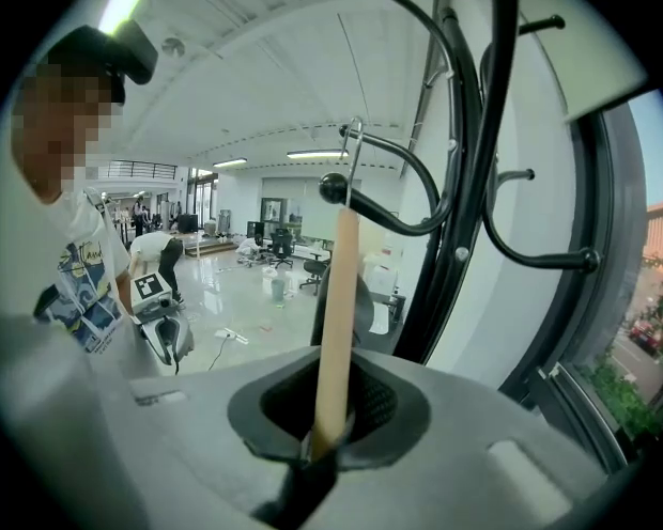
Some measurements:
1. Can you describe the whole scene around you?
You are in a large white room with a shiny floor, where a gripper is at a wooden piece with a metal hook by a black coat rack. A person in a printed white T-shirt and a head-mounted device stands on the left, and other people, office chairs and equipment are farther back. A window on the right looks out onto greenery and a street.
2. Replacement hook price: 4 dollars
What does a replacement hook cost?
A replacement hook costs 4 dollars.
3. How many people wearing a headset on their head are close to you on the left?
Just one.
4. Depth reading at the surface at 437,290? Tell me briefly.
Around 0.13 meters.
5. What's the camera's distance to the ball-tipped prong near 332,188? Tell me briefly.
I'd say 0.11 meters.
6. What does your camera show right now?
A wooden bar with a metal hook is in the gripper in front of a black coat rack, with a person and a bright indoor workspace beyond.
